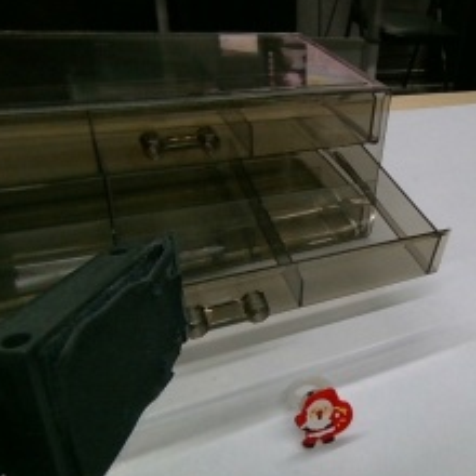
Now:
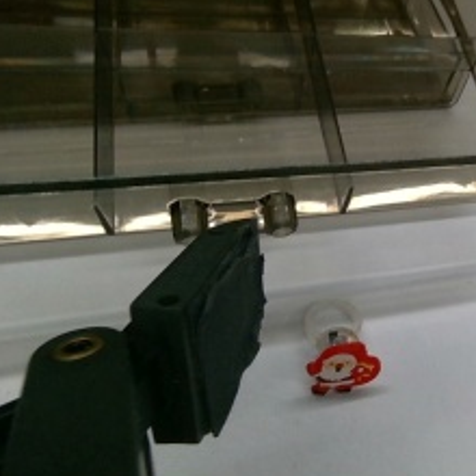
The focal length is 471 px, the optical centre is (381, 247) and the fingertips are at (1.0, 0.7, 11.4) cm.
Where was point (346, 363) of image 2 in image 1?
[325, 409]
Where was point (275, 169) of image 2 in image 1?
[243, 272]
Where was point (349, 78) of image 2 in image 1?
[289, 226]
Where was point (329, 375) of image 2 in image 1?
[314, 424]
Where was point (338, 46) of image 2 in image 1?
[277, 204]
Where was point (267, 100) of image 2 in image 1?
[230, 254]
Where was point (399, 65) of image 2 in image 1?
[321, 210]
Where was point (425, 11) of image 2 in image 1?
[333, 178]
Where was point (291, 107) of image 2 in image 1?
[248, 257]
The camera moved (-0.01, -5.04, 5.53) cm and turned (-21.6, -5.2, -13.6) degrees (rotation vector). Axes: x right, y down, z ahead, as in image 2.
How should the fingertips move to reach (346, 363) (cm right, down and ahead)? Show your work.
In image 1: (325, 409)
Lens distortion: small
With the camera's turn undone = (325, 409) rotated by (21.6, 5.2, 13.6) degrees = (356, 215)
Shift in y = 215 - 363 = -148 px
Pixels from centre = 215 - 247 = -32 px
Depth = (focal length * move down - pixels from centre * move ahead) / shift = (471 * (-5.04) - (-32) * 5.53) / (-148) = (-2373.84 - (-176.96)) / (-148) = -2196.88 / (-148) = 14.8 cm
Right of the camera = (x - centre x) * depth / focal length = (346 - 381) * 14.8 / 471 = -1.1 cm
Down from the camera = (y - centre y) * depth / focal length = (363 - 247) * 14.8 / 471 = 3.6 cm
From the fingertips = (right, down, depth) - fingertips = (-1.1, 3.6, 14.8) - (1.0, 0.7, 11.4) = (-2.1, 2.9, 3.4) cm
Would the fingertips close on that exact spot? no
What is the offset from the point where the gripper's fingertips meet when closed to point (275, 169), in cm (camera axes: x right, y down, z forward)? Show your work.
In image 1: (243, 272)
Lens distortion: small
With the camera's turn undone = (243, 272) rotated by (21.6, 5.2, 13.6) degrees = (301, 61)
Shift in y = 61 - 169 = -108 px
Pixels from centre = 61 - 247 = -186 px
Depth = (focal length * move down - pixels from centre * move ahead) / shift = (471 * (-5.04) - (-186) * 5.53) / (-108) = (-2373.84 - (-1028.58)) / (-108) = -1345.26 / (-108) = 12.5 cm
Right of the camera = (x - centre x) * depth / focal length = (275 - 381) * 12.5 / 471 = -2.8 cm
Down from the camera = (y - centre y) * depth / focal length = (169 - 247) * 12.5 / 471 = -2.1 cm
From the fingertips = (right, down, depth) - fingertips = (-2.8, -2.1, 12.5) - (1.0, 0.7, 11.4) = (-3.8, -2.8, 1.1) cm
Would the fingertips close on that exact spot? no
